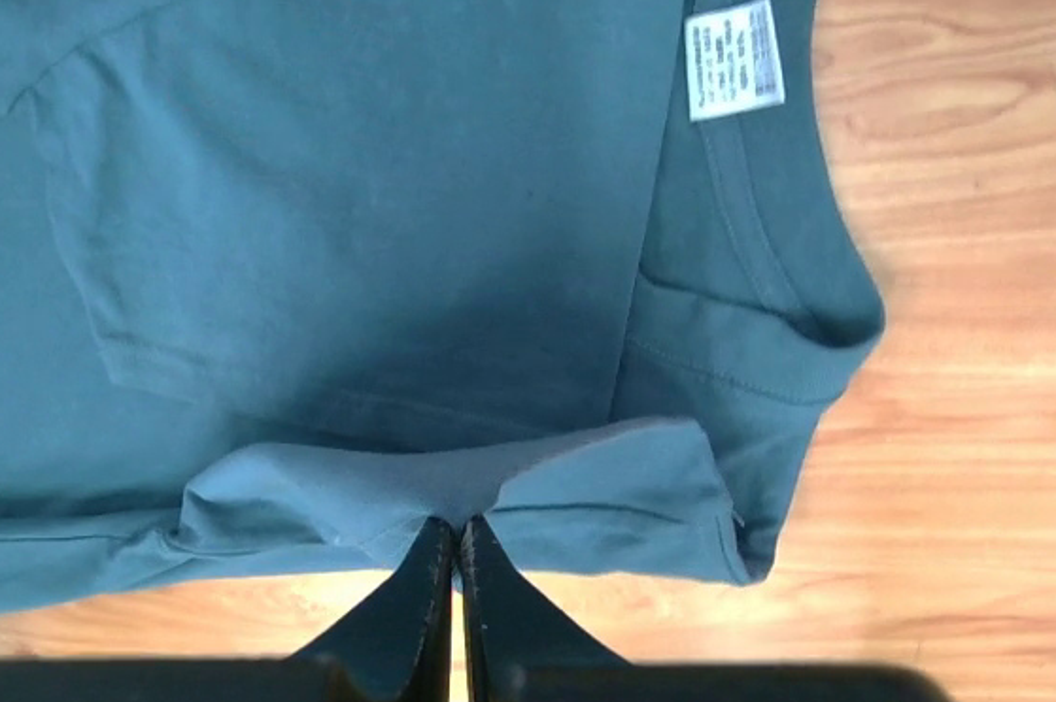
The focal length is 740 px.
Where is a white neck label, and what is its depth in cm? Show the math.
Pixel: (735, 57)
Endpoints: (687, 66), (776, 51)
Apparent span = sqrt((776 - 687)^2 + (66 - 51)^2) = 90 px
Real span ≈ 2.4 cm
Distance from the camera = focal length * real span / apparent span = 740 * 2.4 / 90 = 19.7 cm
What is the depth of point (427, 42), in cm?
21.7
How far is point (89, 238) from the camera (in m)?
0.274
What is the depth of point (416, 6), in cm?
21.3
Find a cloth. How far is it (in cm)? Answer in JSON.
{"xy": [359, 221], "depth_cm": 25.0}
